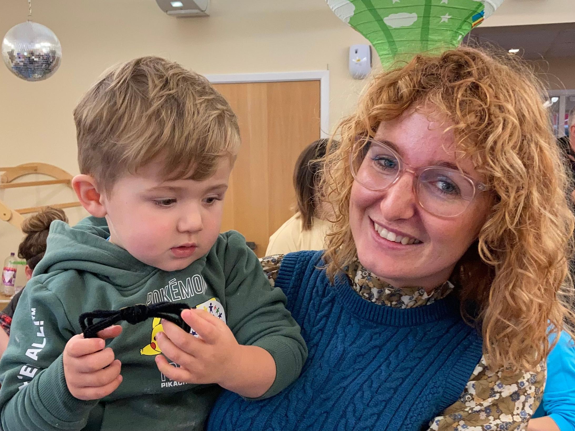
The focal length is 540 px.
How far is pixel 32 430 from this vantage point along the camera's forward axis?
0.86 m

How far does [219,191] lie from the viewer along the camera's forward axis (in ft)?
3.16

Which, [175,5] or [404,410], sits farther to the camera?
[175,5]

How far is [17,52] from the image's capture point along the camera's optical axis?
10.2 ft

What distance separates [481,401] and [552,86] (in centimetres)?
801

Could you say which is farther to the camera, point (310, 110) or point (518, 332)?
point (310, 110)

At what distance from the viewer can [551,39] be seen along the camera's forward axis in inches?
267

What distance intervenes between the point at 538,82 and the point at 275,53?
3805 mm

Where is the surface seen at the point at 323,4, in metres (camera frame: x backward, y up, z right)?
(-4.52, 1.78, 0.30)

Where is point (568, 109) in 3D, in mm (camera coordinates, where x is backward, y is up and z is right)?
(-7893, 1541, 4102)

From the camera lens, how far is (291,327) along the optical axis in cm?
107

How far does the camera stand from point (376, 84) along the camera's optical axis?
1.08 metres

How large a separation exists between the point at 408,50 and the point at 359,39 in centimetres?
339

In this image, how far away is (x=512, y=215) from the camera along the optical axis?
0.95 meters

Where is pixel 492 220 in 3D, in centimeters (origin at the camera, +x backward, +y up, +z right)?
(-96, -1, 37)

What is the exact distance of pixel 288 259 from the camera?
1.27m

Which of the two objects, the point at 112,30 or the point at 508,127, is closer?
the point at 508,127

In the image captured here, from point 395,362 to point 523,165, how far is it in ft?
1.44

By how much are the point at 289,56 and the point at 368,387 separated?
13.1 feet

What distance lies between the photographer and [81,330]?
33.3 inches

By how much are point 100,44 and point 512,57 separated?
4.47 m
